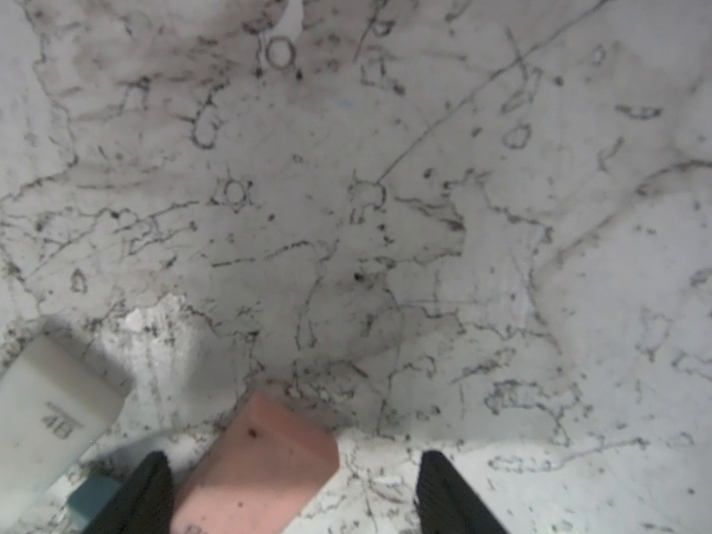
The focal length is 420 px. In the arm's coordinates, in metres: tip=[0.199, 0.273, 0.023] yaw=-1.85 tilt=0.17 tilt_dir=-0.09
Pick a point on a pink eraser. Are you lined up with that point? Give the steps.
Pink eraser: pixel (259, 489)
Where the gripper would land: (302, 462)
Error right in the picture ≈ -0.010 m
Error up in the picture ≈ -0.008 m
Picture right, in the arm's axes = (cos(yaw), sin(yaw)) = (cos(-1.85), sin(-1.85)) = (-0.276, -0.961)
Picture up, in the arm's axes = (-sin(yaw), cos(yaw)) = (0.961, -0.276)
Move = error right × picture right + error up × picture up = -0.010 × (-0.276, -0.961) + (-0.008) × (0.961, -0.276) = (-0.005, 0.012) m
Goal = tip + move = (0.199, 0.273) + (-0.005, 0.012) = (0.194, 0.285) m
Length of the move = √((-0.005)² + 0.012²) = 0.013 m
Lined up (within 0.02 m)? 0.013 < 0.02, so yes
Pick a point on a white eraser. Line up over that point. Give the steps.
White eraser: pixel (31, 417)
Where the gripper would land: (302, 462)
Error right in the picture ≈ -0.061 m
Error up in the picture ≈ 0.012 m
Picture right, in the arm's axes = (cos(yaw), sin(yaw)) = (cos(-1.85), sin(-1.85)) = (-0.276, -0.961)
Picture up, in the arm's axes = (-sin(yaw), cos(yaw)) = (0.961, -0.276)
Move = error right × picture right + error up × picture up = -0.061 × (-0.276, -0.961) + 0.012 × (0.961, -0.276) = (0.028, 0.055) m
Goal = tip + move = (0.199, 0.273) + (0.028, 0.055) = (0.227, 0.328) m
Length of the move = √(0.028² + 0.055²) = 0.062 m
Lined up to begin with (within 0.02 m)? 0.062 ≥ 0.02, so no
